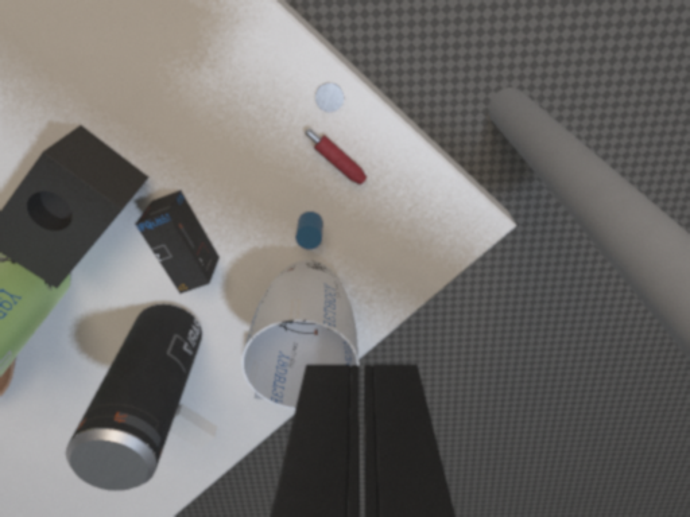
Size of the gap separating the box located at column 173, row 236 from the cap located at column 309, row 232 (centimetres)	6.4cm
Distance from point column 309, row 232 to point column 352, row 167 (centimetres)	5.2cm
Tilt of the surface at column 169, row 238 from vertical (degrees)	90 degrees
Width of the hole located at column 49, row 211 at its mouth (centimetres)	2.6cm
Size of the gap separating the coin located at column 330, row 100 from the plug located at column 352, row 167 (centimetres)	1.3cm
